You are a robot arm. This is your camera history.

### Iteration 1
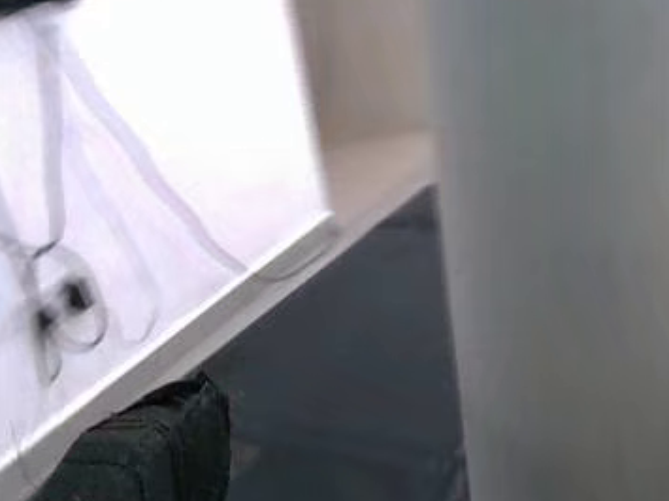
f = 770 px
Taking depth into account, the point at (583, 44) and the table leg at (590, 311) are 2.6 cm apart.
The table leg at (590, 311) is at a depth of 7.6 cm.
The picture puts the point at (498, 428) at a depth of 8.6 cm.

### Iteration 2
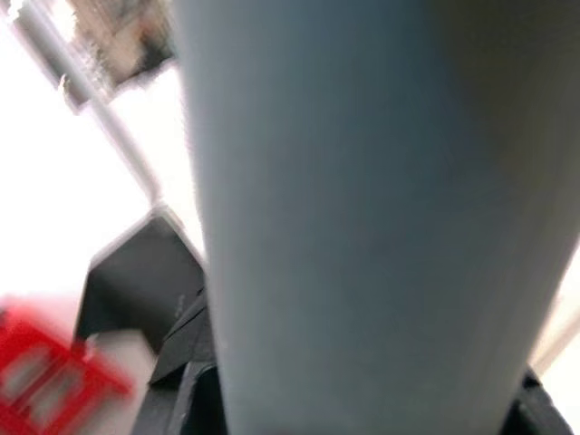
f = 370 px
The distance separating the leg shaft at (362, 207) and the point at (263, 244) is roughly 1.5 cm.
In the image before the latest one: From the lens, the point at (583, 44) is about 7.0 cm away.

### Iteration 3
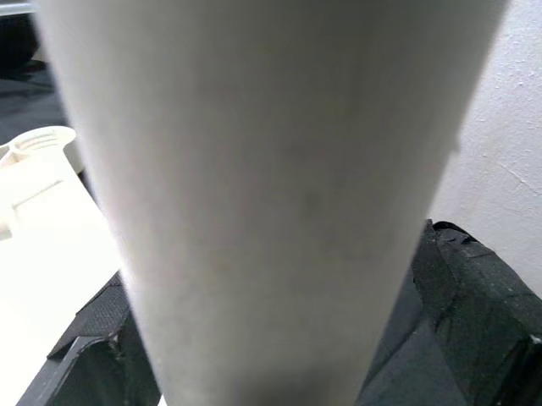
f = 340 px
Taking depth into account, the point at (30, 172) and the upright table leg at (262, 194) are 25.3 cm apart.
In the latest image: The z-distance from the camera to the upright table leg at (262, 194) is 4.6 cm.
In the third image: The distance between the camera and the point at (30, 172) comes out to 23.7 cm.
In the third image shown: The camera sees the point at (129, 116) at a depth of 4.6 cm.
